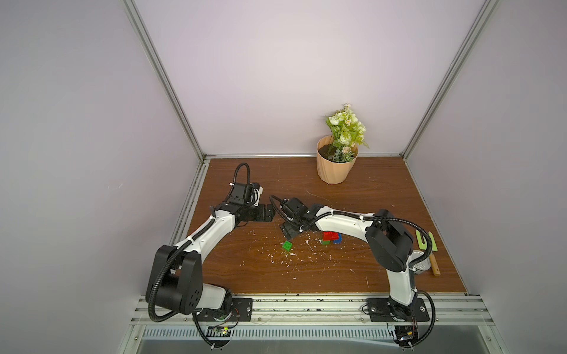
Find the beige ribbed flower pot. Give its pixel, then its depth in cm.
(330, 172), 100.3 cm
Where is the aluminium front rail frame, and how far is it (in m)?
(296, 311), 0.762 m
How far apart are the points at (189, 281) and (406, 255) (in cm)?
48.4
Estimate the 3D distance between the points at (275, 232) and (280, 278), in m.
0.190
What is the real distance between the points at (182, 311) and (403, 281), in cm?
52.8
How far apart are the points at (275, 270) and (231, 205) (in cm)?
35.9
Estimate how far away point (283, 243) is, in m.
0.904
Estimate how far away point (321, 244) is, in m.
0.902
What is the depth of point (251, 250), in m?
0.892
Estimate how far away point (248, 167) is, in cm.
77.5
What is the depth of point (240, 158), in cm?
123.8
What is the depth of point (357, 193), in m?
1.066
